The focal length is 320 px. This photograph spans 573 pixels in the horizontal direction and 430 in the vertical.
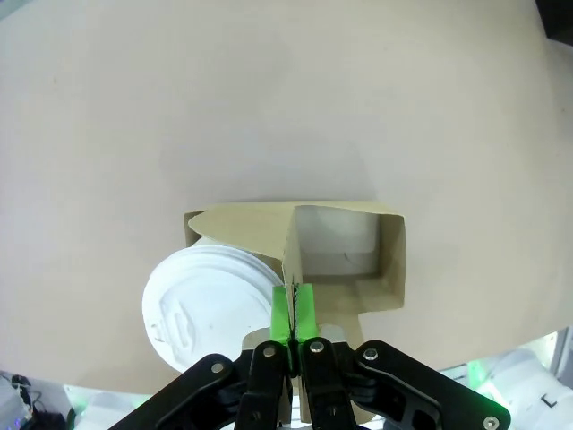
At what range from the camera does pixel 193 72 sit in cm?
32.4

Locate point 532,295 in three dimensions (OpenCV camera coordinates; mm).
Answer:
(340, 104, 348)

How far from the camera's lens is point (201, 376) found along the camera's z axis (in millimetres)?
93

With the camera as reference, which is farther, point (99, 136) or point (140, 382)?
point (140, 382)

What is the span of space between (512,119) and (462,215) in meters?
0.15

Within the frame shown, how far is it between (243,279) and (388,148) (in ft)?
0.78

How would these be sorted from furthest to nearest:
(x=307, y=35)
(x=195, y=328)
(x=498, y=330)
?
(x=498, y=330)
(x=307, y=35)
(x=195, y=328)

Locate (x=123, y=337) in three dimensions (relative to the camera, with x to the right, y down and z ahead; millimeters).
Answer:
(-208, 150, 359)

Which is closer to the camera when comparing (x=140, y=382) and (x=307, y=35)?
(x=307, y=35)

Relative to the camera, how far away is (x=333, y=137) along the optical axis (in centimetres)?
33.1

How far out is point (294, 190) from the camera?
33.8 centimetres

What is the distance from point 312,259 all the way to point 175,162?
182mm

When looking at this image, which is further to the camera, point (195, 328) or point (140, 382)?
point (140, 382)

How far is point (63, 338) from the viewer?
361 mm

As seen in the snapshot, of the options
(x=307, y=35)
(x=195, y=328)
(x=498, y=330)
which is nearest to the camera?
(x=195, y=328)

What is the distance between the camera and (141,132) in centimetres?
33.1

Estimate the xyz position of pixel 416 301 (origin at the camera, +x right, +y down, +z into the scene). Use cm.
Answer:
(15.2, 9.5, 35.0)

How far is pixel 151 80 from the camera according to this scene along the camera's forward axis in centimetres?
32.5

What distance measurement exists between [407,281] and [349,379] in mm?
278

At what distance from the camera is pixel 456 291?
34.8cm

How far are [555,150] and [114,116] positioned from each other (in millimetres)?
570

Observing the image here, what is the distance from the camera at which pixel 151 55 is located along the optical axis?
0.32 m

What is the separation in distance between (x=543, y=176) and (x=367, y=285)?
0.28m
